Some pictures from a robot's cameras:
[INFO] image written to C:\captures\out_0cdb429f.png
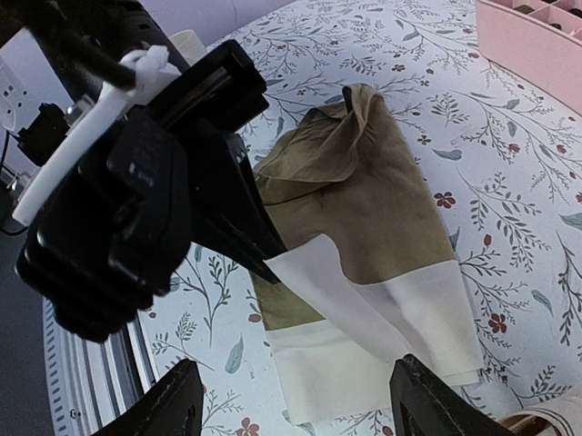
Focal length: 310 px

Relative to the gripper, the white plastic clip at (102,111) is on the left.
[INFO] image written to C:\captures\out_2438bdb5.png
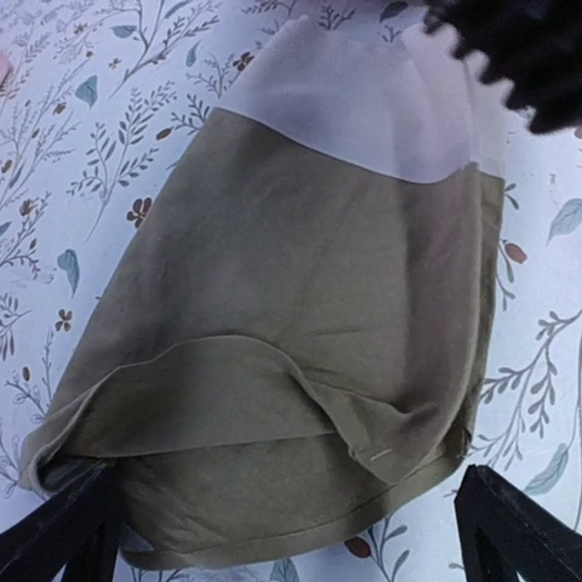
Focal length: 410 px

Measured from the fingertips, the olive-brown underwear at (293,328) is 7.6 cm away.
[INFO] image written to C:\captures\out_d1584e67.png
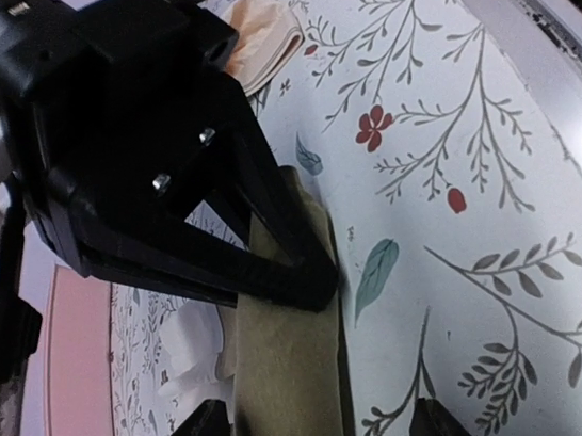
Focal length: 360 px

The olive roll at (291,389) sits 1.4 cm from the gripper's fingertips.
